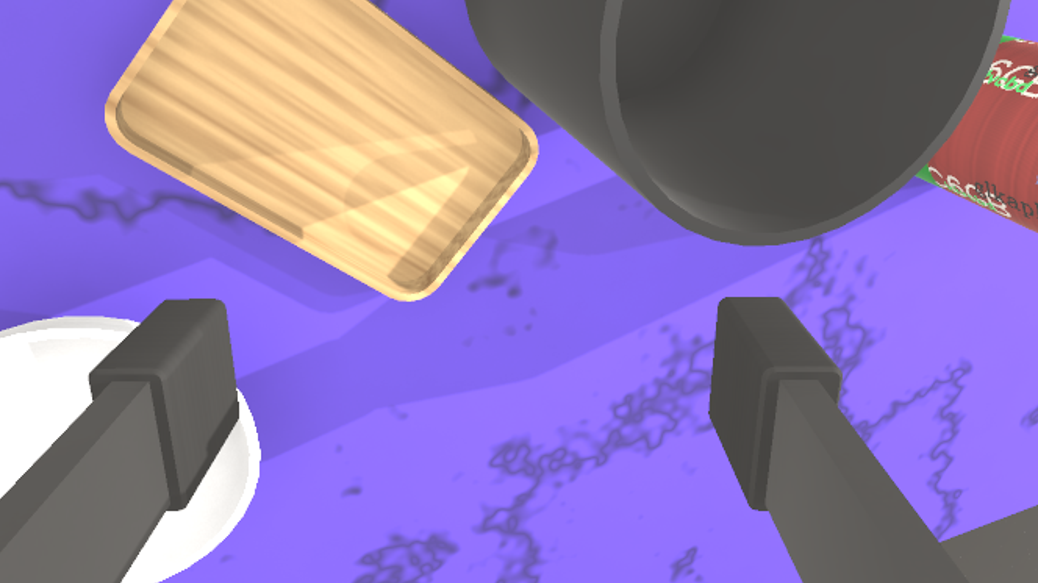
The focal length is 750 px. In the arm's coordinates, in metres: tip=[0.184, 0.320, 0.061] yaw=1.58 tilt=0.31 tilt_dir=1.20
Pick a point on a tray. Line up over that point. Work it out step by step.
Tray: pixel (319, 116)
Spot straight below the gripper: (370, 122)
Offset right in the picture ≈ -0.015 m
Offset up in the picture ≈ 0.003 m
Picture right, in the arm's axes = (cos(yaw), sin(yaw)) = (cos(1.58), sin(1.58)) = (-0.009, 1.000)
Picture up, in the arm's axes = (-sin(yaw), cos(yaw)) = (-1.000, -0.009)
Move = offset right × picture right + offset up × picture up = -0.015 × (-0.009, 1.000) + 0.003 × (-1.000, -0.009) = (-0.003, -0.015) m
Target = tip + move = (0.184, 0.320) + (-0.003, -0.015) = (0.181, 0.305) m
Distance to move = √((-0.003)² + (-0.015)²) = 0.015 m
Lined up before moving (within 0.02 m)? 0.015 < 0.02, so yes
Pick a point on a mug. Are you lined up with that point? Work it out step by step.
Mug: pixel (748, 11)
Spot straight below the gripper: (370, 122)
Offset right in the picture ≈ 0.114 m
Offset up in the picture ≈ 0.029 m
Picture right, in the arm's axes = (cos(yaw), sin(yaw)) = (cos(1.58), sin(1.58)) = (-0.009, 1.000)
Picture up, in the arm's axes = (-sin(yaw), cos(yaw)) = (-1.000, -0.009)
Move = offset right × picture right + offset up × picture up = 0.114 × (-0.009, 1.000) + 0.029 × (-1.000, -0.009) = (-0.030, 0.114) m
Target = tip + move = (0.184, 0.320) + (-0.030, 0.114) = (0.154, 0.434) m
Distance to move = √((-0.030)² + 0.114²) = 0.118 m
Lined up (within 0.02 m)? 0.118 ≥ 0.02, so no
